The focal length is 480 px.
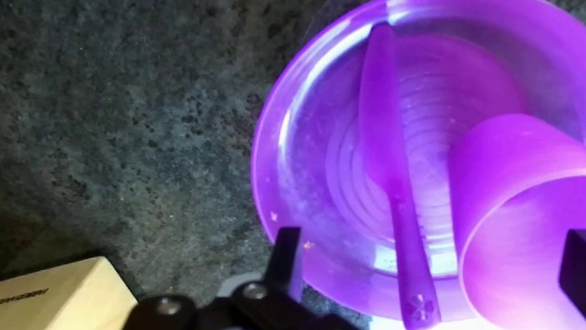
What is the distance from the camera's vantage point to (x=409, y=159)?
247 millimetres

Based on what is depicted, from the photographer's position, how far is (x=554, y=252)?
208 mm

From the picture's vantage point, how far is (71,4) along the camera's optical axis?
0.952ft

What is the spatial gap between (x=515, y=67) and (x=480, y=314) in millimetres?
116

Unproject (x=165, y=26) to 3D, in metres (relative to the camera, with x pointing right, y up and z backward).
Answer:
(-0.071, 0.078, -0.287)

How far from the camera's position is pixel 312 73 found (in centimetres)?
22.4

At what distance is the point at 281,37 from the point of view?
0.280m

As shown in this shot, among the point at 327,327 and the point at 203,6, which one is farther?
the point at 203,6

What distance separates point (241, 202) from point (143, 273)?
0.343ft

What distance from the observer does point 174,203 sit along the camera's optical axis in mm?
342

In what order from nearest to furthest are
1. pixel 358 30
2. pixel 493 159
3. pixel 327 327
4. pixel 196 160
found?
pixel 327 327, pixel 493 159, pixel 358 30, pixel 196 160

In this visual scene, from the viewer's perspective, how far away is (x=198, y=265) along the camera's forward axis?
0.364m

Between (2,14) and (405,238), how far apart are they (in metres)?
0.259

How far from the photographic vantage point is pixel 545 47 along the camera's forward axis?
0.685 ft

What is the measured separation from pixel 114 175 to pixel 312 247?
150 millimetres

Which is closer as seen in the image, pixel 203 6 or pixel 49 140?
pixel 203 6

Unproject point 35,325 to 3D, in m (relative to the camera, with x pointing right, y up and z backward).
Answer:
(-0.156, -0.098, -0.305)

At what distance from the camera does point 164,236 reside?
1.169 feet

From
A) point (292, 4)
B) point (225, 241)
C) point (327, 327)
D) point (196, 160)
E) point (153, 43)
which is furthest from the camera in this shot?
point (225, 241)

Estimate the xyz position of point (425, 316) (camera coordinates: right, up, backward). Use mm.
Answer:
(72, -82, -252)

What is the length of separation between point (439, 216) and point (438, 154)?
1.53 inches

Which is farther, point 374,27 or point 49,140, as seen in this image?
point 49,140

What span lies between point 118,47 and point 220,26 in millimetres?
63
